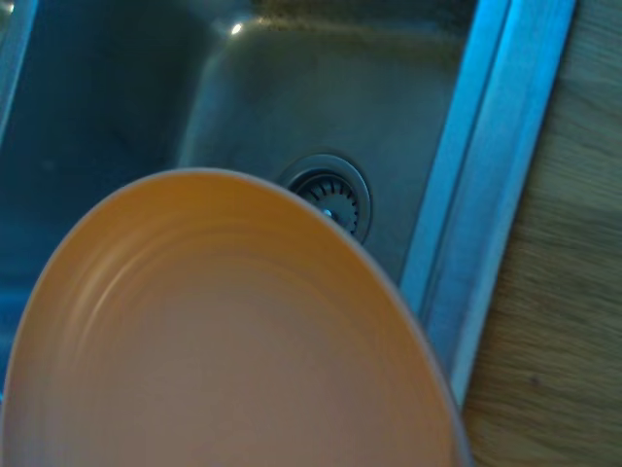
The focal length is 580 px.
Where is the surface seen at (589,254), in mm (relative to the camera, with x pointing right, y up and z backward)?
(117, -8, -255)

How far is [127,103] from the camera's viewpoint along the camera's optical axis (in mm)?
548

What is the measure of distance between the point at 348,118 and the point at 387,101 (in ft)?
0.129

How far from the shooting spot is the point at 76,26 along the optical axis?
19.03 inches

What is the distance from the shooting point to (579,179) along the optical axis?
259mm

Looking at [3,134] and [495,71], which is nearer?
[495,71]

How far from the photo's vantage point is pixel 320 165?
538mm

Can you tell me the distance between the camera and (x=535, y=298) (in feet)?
0.868

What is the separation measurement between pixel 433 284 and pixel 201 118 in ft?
1.326

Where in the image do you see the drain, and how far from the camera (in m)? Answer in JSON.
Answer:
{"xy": [329, 197], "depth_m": 0.535}

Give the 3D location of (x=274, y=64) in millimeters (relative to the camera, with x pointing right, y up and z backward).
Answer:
(-44, 170, -576)

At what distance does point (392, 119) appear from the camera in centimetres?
50.4

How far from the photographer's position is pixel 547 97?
0.856 feet

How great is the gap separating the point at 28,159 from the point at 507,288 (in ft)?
1.301

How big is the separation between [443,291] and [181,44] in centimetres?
42.4

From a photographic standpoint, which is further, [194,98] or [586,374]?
[194,98]

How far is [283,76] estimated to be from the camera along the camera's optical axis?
1.868 ft
